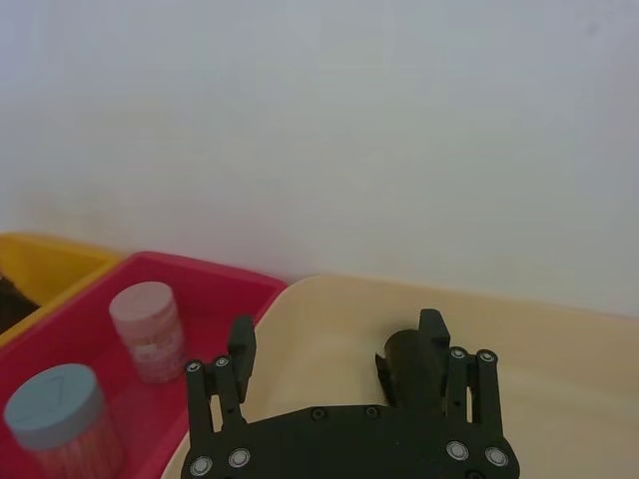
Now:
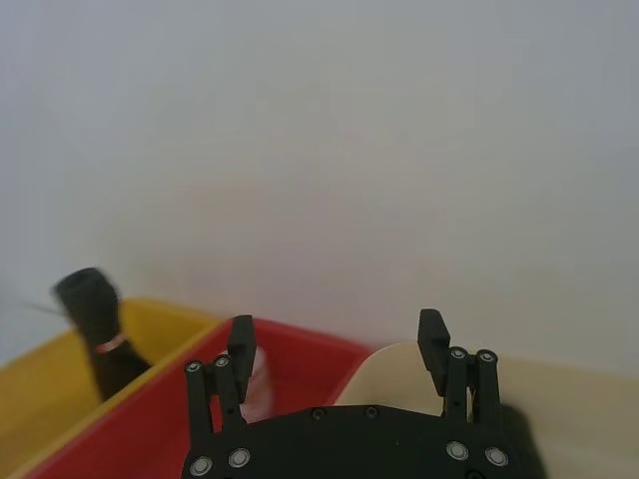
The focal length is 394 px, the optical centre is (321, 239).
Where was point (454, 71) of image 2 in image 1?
out of view
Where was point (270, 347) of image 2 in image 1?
[176, 282]
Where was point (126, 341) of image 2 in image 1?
[6, 280]
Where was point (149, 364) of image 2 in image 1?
[35, 305]
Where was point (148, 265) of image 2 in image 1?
[28, 194]
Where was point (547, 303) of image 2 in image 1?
[455, 235]
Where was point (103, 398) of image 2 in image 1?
out of view
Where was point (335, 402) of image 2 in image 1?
hidden
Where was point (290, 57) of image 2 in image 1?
out of view
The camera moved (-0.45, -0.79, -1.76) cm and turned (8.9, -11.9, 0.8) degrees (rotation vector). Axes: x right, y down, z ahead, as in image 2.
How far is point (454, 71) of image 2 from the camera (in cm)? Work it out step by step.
Match in image 1: out of view, so can't triangulate
Depth: about 26.3 cm
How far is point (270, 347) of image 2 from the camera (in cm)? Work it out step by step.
Match in image 1: (176, 282)
Lens distortion: small
Without the rotation = (176, 282) rotated by (-8.9, 11.9, -0.8) degrees = (262, 343)
Disparity in x = 262 - 270 = -8 px, too small to triangulate
Depth: about 43.4 cm
